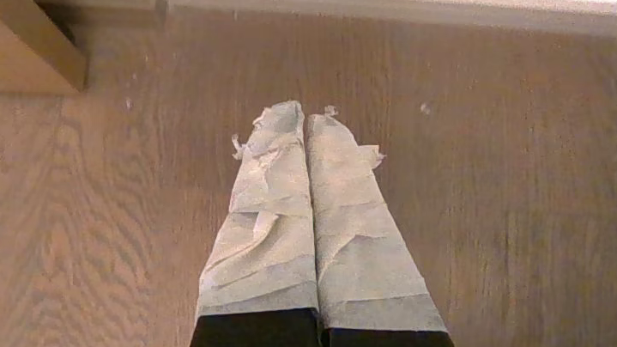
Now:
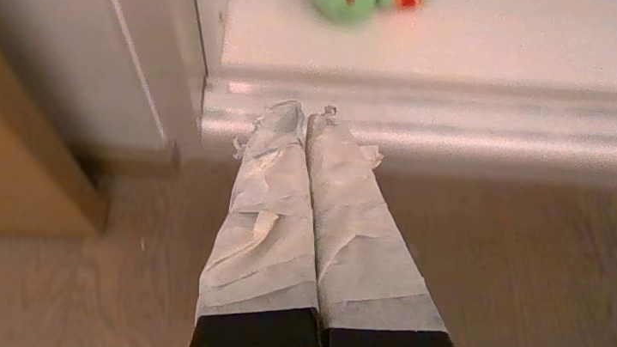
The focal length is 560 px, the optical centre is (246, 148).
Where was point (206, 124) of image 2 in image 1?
out of view
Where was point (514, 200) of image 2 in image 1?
[540, 54]
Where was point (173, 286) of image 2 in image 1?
[163, 147]
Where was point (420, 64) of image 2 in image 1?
out of view
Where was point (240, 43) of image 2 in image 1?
out of view
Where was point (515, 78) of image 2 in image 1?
out of view
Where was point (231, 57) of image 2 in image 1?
out of view
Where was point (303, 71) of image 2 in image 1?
out of view
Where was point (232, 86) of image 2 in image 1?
out of view
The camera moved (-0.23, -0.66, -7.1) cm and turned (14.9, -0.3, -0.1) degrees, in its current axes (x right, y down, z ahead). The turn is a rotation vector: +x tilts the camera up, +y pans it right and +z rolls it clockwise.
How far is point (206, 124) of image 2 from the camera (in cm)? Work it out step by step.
Match in image 1: out of view, so can't triangulate
Depth by eye ≈ 72.0 cm
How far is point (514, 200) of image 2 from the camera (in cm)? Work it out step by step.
Match in image 1: (540, 54)
Lens distortion: small
Corrected for the turn = (540, 54) rotated by (-14.9, 0.3, 0.1) degrees = (541, 201)
Disparity in x = 541 - 514 = 27 px
Pixels from centre = 541 - 246 = 295 px
Depth = (focal length * move right - pixels from centre * move ahead) / disparity = (560 * (-0.23) - 295 * (-7.1)) / 27 = (-128.8 - (-2094.5)) / 27 = 1965.7 / 27 = 72.8 cm
